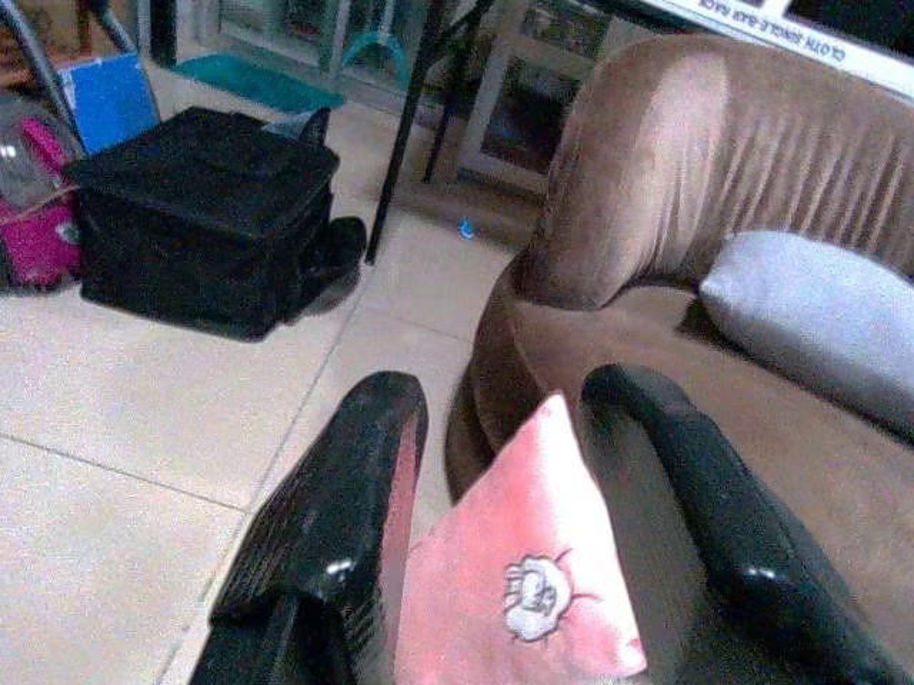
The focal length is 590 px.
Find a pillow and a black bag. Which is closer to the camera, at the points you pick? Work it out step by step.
Pillow: pixel (823, 314), depth ~ 72.5 cm
Black bag: pixel (204, 210), depth ~ 92.9 cm
Depths: 72.5 < 92.9
Closer: pillow
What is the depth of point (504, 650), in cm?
56.4
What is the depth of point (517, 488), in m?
0.608
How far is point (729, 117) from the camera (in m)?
0.874
